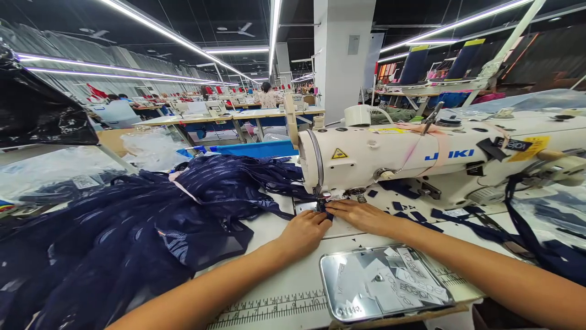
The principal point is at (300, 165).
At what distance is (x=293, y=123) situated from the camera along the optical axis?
0.727ft

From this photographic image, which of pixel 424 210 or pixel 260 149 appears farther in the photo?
pixel 260 149

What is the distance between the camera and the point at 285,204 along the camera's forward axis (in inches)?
14.60

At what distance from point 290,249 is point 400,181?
0.370 metres

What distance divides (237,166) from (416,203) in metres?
0.460

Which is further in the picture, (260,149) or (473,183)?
(260,149)

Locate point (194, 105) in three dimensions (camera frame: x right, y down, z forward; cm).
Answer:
(-126.5, -95.1, 173.4)

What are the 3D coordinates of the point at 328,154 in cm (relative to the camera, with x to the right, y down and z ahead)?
(3.5, -1.8, 18.2)

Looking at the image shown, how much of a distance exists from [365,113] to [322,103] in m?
2.191

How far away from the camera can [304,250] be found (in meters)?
0.234

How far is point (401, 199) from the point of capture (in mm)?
360

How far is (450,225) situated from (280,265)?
0.344m

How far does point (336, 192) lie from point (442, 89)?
0.584 m

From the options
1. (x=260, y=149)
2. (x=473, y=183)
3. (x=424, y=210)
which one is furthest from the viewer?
(x=260, y=149)

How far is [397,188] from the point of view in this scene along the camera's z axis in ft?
1.294

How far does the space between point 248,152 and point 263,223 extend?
570mm

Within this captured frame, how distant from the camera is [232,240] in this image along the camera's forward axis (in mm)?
290

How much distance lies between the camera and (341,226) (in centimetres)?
30.6

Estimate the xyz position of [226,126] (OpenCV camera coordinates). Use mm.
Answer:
(-992, -697, 1964)

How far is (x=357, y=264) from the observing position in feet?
0.786

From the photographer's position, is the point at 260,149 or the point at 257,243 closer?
the point at 257,243

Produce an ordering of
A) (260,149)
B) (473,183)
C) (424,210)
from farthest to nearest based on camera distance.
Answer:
(260,149)
(424,210)
(473,183)

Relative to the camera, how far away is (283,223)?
31.8 cm
